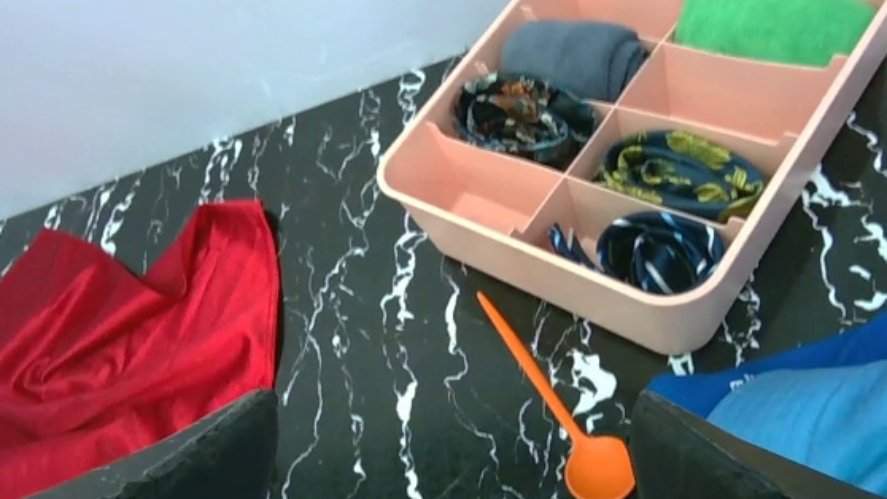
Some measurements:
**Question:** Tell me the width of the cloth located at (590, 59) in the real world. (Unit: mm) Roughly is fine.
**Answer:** Close to 48 mm.

